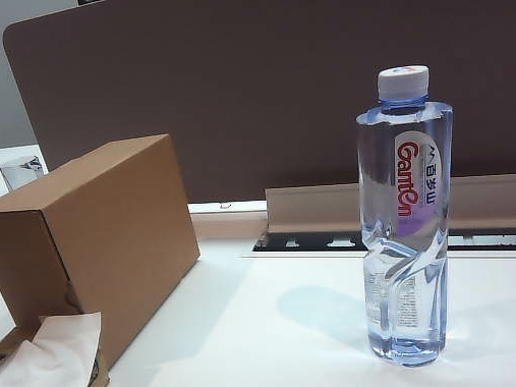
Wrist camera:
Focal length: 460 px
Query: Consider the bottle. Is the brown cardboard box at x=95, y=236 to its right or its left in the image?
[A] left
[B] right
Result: [A] left
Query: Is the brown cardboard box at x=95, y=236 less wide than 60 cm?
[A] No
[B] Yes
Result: [B] Yes
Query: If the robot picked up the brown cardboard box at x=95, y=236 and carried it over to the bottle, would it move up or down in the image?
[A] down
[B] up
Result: [B] up
